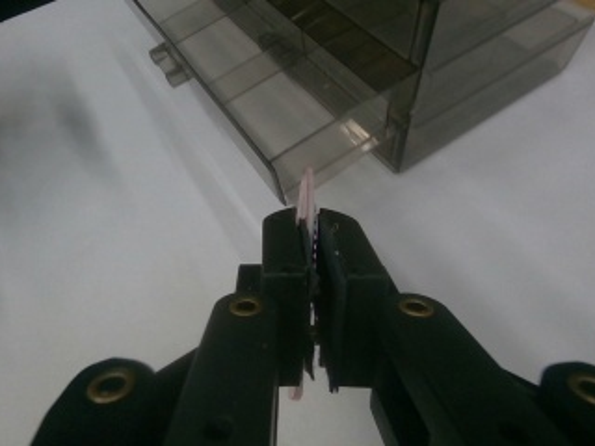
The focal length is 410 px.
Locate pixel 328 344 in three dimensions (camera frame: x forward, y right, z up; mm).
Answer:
(82, 6, -24)

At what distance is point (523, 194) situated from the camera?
0.729 feet

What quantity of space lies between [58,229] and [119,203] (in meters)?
0.039

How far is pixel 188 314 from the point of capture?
0.201 metres

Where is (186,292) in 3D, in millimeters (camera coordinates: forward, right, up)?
(207, -58, -36)

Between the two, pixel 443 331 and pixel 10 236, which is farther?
pixel 10 236

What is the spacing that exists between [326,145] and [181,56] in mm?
98

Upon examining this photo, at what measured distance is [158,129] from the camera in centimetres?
26.7

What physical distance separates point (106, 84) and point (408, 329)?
12.05 inches

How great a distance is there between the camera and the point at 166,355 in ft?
0.628

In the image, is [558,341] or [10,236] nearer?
[558,341]

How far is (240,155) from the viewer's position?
0.250 metres

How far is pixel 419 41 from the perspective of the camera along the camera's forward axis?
0.164 metres

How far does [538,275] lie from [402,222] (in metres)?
0.067

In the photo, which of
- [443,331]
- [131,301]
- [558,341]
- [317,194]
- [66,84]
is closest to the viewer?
[443,331]

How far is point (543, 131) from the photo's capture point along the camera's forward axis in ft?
0.793

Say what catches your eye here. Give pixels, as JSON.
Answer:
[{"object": "thin pink strip", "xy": [305, 194]}]

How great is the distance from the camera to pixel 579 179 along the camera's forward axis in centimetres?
22.4
